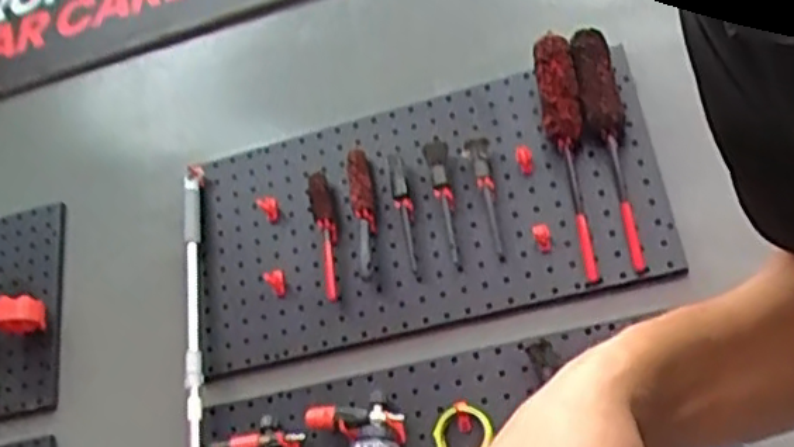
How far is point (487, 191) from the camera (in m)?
1.453
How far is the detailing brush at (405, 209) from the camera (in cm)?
150.1
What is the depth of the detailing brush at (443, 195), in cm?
148.4
